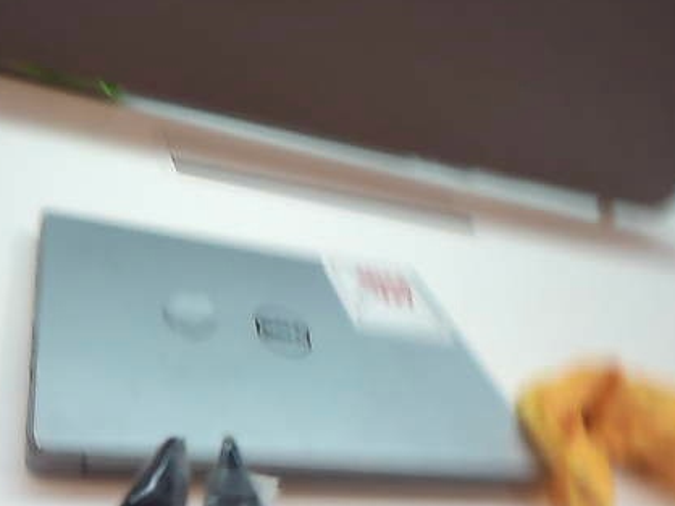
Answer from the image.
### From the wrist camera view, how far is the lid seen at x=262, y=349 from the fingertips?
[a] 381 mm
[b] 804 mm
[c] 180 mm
[a]

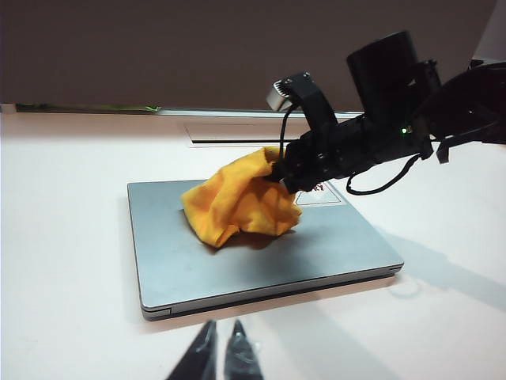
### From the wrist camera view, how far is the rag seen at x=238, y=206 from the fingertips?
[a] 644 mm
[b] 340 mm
[b]

